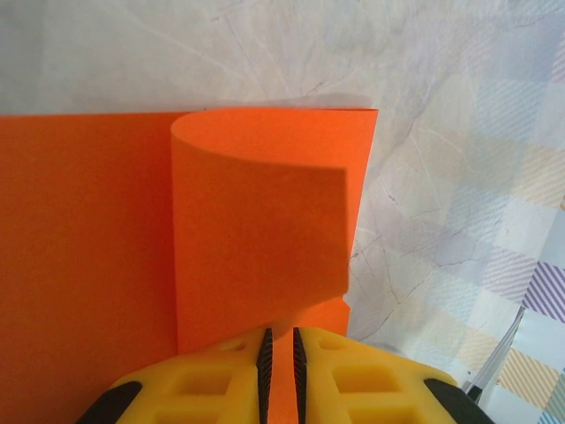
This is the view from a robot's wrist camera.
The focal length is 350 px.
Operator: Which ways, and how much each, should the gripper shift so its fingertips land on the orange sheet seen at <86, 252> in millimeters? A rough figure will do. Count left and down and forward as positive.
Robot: [30, -44, -24]
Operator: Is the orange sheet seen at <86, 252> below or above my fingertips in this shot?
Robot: above
